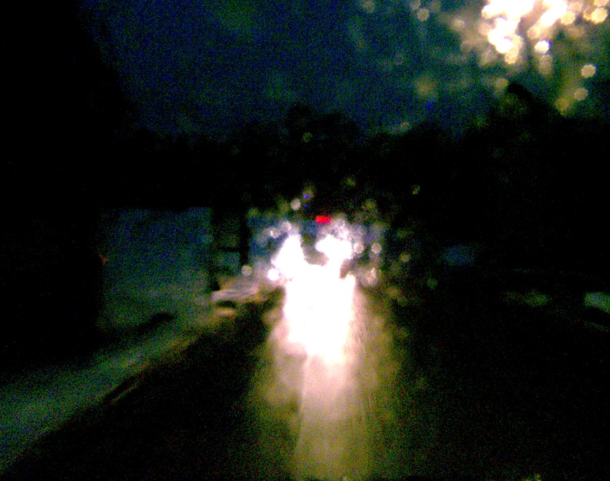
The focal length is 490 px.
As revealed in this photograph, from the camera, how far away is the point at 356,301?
1069 centimetres

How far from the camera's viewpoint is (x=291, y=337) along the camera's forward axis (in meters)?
7.86

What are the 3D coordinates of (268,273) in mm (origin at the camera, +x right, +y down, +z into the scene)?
(-1345, 1206, 17863)

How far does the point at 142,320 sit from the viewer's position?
9851 millimetres

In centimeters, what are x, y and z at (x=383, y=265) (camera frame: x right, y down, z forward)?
(341, 107, 2099)

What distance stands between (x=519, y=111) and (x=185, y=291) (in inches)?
819

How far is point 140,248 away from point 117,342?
46.2 ft

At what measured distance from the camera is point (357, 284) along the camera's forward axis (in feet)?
45.6

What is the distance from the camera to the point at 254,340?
7.76 meters

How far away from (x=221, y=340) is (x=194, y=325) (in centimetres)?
108

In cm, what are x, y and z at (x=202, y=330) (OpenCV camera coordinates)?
(-172, 152, 834)

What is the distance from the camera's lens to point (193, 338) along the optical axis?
7.84 m

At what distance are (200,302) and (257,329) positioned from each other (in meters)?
2.95

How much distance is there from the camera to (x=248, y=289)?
1393cm

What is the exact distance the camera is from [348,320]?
28.3 feet

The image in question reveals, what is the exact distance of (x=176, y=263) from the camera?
18.9 m

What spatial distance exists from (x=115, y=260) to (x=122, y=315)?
8413 mm
